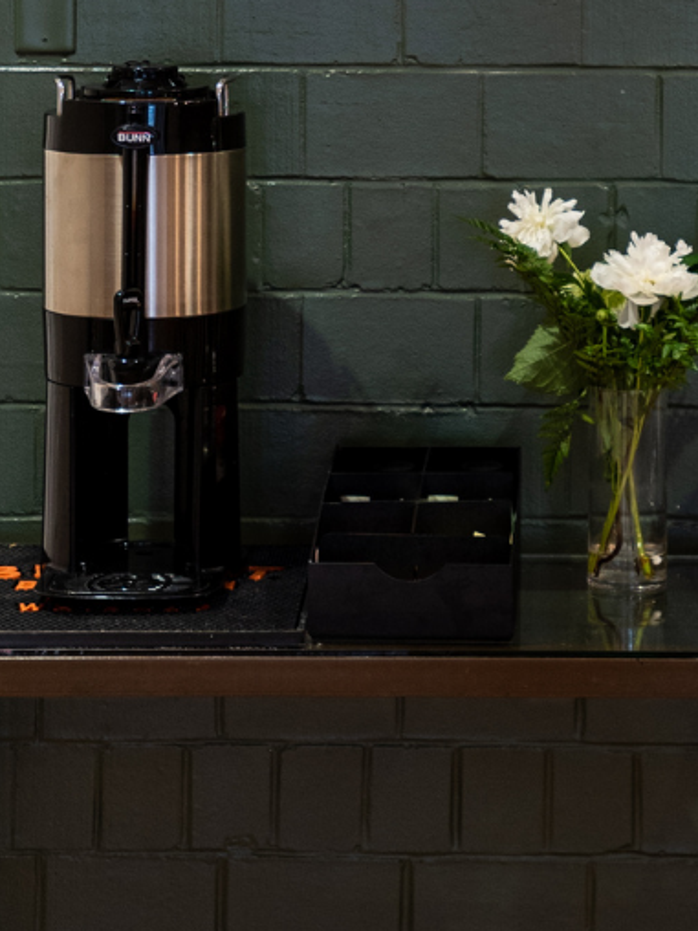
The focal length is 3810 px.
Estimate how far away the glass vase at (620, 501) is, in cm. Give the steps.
Endpoints: (625, 389), (624, 589)
Real size ≈ 22.6 cm
Size in pixels = sqrt((625 - 624)^2 + (589 - 389)^2) = 200 px
Distance from the camera = focal length * real size / size in pixels = 3810 * 22.6 / 200 = 430.5 cm
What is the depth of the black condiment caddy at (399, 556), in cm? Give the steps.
Endpoints: (313, 544), (518, 544)
Real size ≈ 22.0 cm
Size in pixels = 518 - 313 = 205 px
Distance from the camera = focal length * real size / size in pixels = 3810 * 22.0 / 205 = 408.9 cm
